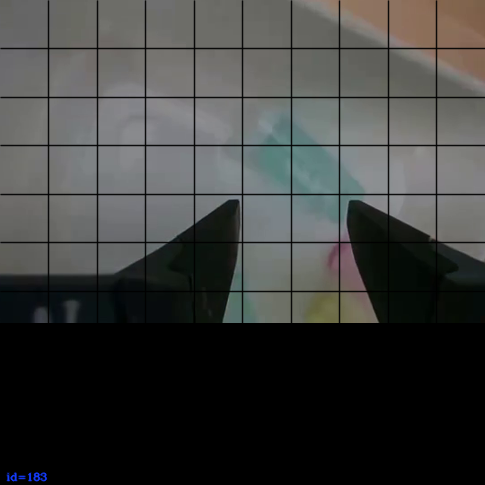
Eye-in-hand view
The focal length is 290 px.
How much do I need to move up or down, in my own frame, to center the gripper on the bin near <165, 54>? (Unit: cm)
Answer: up 5.4 centimeters
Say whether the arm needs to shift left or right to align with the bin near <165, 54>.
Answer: left
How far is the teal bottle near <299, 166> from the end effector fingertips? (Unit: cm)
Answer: 4.5 centimeters
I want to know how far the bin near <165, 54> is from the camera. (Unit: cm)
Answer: 12.9 centimeters
